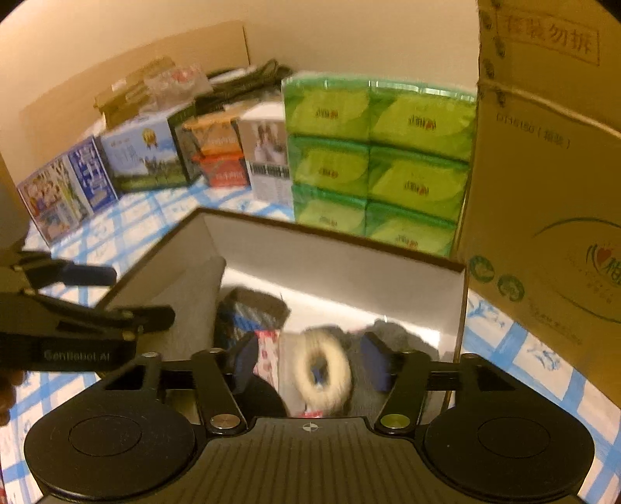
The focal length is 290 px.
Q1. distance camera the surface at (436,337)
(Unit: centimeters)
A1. around 30.8 centimeters

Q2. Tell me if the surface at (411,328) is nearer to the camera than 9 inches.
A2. no

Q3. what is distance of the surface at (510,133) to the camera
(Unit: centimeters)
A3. around 20.8 centimeters

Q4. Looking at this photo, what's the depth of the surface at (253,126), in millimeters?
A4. around 460 millimeters

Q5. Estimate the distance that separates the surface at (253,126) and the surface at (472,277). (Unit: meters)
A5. around 0.427 meters

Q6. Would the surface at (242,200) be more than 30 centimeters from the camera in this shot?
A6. yes

